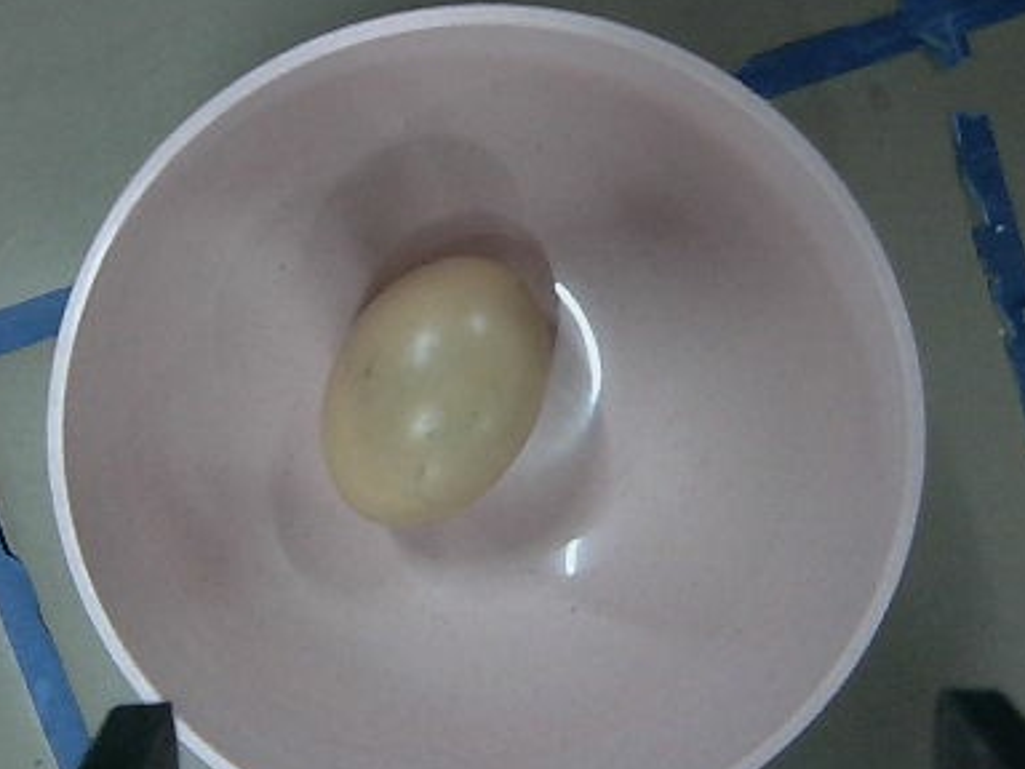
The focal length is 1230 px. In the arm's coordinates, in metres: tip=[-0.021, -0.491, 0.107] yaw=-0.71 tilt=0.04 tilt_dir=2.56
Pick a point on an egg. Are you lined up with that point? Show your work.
Egg: at (433, 396)
Going straight down, the gripper lands at: (525, 491)
Gap right in the image ≈ -0.018 m
Gap up in the image ≈ 0.028 m
Image right, in the arm's axes = (cos(yaw), sin(yaw)) = (cos(-0.71), sin(-0.71)) = (0.758, -0.652)
Image up, in the arm's axes = (-sin(yaw), cos(yaw)) = (0.652, 0.758)
Move = gap right * image right + gap up * image up = -0.018 * (0.758, -0.652) + 0.028 * (0.652, 0.758) = (0.005, 0.033) m
Goal = tip + move = (-0.021, -0.491) + (0.005, 0.033) = (-0.016, -0.458) m
Length of the move = sqrt(0.005^2 + 0.033^2) = 0.033 m
Lined up (within 0.02 m)? 0.033 >= 0.02, so no
